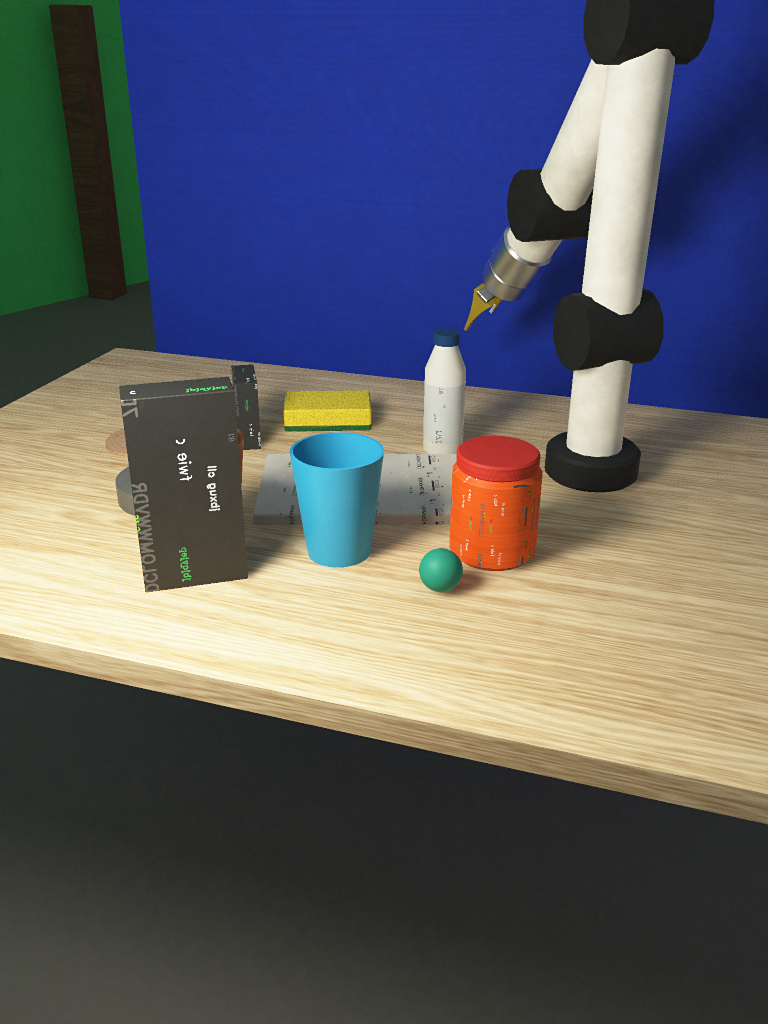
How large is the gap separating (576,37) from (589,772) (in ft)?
3.27

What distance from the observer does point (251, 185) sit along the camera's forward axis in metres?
1.47

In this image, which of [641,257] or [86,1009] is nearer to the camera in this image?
[641,257]

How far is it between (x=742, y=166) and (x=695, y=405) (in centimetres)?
33.8

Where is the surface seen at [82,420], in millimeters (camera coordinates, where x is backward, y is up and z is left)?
(-1232, 119, 393)

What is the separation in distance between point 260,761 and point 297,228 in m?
0.85

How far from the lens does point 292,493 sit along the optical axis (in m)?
1.01

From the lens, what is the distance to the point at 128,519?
98.5 centimetres

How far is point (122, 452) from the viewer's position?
1.13m

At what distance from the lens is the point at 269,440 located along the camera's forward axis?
1.18m

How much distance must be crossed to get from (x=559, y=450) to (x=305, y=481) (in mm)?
341

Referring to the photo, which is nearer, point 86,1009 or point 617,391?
point 617,391

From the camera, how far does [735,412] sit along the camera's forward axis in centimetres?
139.5

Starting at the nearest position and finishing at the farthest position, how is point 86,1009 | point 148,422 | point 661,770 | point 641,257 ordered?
point 661,770
point 148,422
point 641,257
point 86,1009

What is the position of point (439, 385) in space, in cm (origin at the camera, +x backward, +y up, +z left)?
(-109.7, 14.7, -6.4)

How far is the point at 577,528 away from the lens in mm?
971

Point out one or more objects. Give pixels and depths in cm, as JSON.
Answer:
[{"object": "ball", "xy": [441, 570], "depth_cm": 83.6}, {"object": "bottle", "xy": [444, 395], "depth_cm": 110.1}]

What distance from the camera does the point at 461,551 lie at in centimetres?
89.5
